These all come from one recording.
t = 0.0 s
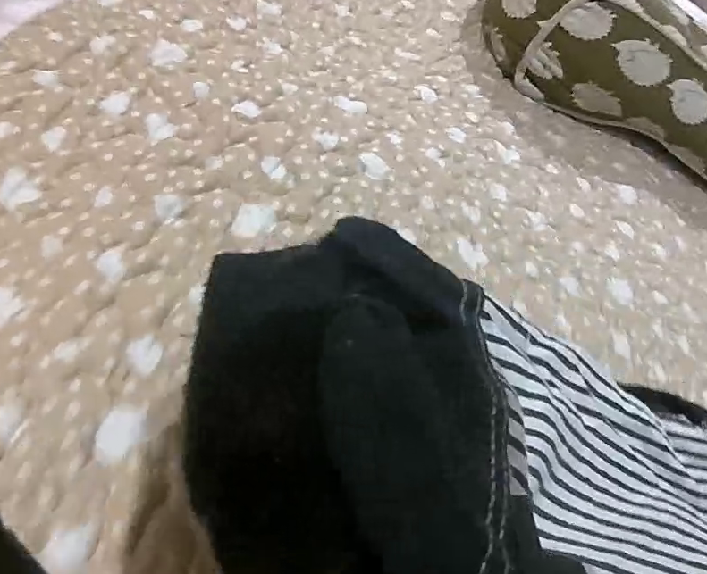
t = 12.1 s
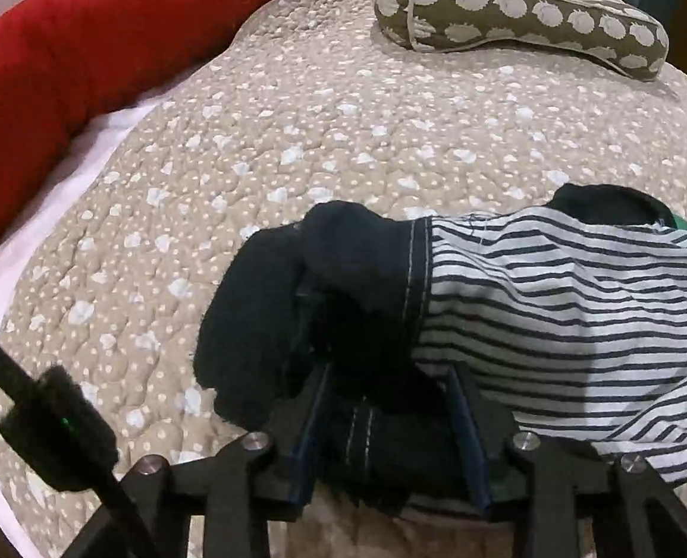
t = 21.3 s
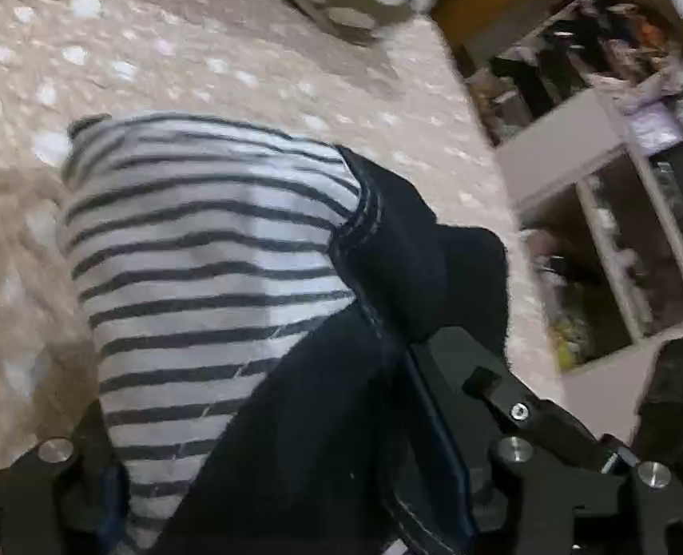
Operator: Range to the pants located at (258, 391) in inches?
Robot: 3.5 inches from the camera.
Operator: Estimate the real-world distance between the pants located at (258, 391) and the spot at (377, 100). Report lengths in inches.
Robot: Roughly 13.6 inches in a straight line.
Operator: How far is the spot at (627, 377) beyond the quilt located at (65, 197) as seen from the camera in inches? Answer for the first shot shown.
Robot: 2.0 inches behind.
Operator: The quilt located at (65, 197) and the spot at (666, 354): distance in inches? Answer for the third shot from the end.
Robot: Around 11.3 inches, point to point.
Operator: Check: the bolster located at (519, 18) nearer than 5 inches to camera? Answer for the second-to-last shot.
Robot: Nope
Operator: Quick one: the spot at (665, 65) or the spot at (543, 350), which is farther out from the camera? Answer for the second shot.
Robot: The spot at (665, 65) is further.
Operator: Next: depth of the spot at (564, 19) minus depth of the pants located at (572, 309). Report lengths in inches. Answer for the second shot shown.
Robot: It's 7.0 inches farther away.
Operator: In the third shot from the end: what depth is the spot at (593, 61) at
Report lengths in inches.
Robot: Depth: 12.5 inches.
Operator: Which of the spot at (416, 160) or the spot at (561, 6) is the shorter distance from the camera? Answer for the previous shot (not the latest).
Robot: The closer one is the spot at (416, 160).
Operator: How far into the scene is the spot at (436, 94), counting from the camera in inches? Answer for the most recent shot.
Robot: Maybe 19.3 inches.
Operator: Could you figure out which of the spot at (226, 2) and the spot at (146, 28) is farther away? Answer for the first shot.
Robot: It's the spot at (226, 2).
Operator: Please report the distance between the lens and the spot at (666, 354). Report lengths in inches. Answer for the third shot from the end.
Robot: Depth: 9.9 inches.
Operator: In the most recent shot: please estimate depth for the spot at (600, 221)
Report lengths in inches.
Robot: I'd estimate 55.5 inches.
